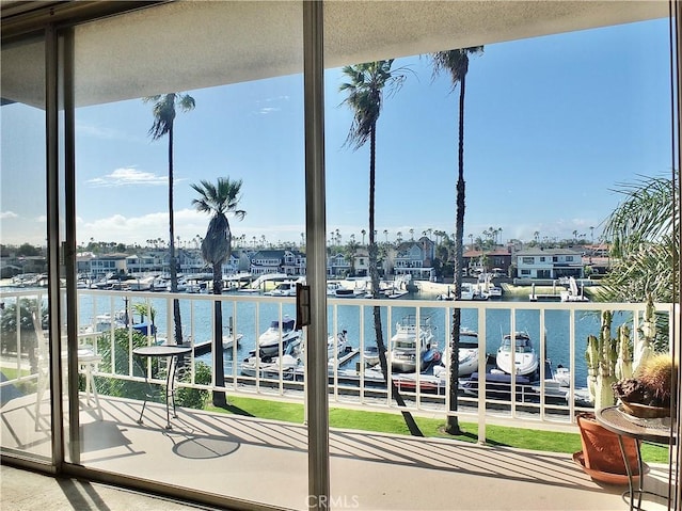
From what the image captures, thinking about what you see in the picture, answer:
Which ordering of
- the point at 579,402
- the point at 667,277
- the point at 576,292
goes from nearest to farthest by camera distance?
the point at 667,277 → the point at 576,292 → the point at 579,402

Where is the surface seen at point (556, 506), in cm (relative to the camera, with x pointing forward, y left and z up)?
(227, -102, -119)

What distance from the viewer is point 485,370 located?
3.01 metres

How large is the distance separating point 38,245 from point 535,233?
8.69 ft

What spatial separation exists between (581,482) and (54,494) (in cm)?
264

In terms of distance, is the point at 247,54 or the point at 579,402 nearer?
the point at 247,54

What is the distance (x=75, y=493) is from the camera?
2.41 metres

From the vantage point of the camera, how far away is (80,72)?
261 centimetres

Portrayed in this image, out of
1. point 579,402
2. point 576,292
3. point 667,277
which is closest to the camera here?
point 667,277

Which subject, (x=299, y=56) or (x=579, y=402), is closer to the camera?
(x=299, y=56)

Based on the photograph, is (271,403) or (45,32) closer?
(271,403)

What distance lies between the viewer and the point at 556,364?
9.27 feet

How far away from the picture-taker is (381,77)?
2.42 metres

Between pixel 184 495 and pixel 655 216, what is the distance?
2463mm

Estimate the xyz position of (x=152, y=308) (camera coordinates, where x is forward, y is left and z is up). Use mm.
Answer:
(2425, 955, -270)

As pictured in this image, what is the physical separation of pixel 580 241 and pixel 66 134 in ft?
8.81

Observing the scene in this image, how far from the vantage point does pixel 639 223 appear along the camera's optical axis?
203 cm

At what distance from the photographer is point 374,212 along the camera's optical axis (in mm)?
2406

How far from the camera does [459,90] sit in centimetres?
242

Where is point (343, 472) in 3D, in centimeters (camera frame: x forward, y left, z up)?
(255, -1, -115)

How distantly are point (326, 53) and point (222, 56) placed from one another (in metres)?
0.49

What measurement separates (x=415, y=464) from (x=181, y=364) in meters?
1.39

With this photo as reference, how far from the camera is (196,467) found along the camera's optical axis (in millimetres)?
2329
